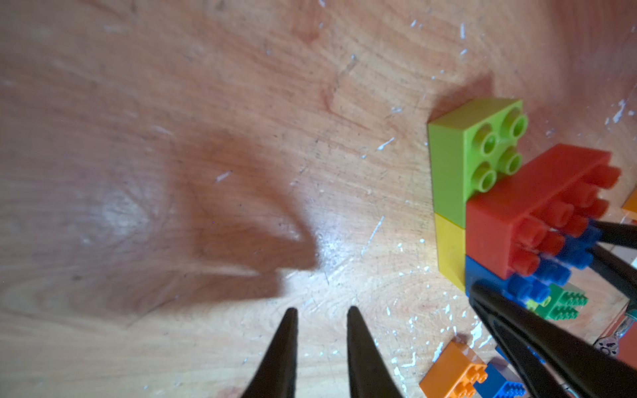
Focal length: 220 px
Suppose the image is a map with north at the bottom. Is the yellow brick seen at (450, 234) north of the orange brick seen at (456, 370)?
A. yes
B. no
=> B
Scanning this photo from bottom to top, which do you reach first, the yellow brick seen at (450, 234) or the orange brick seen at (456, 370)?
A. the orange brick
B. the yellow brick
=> A
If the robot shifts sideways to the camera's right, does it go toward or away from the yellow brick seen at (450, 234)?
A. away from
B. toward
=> B
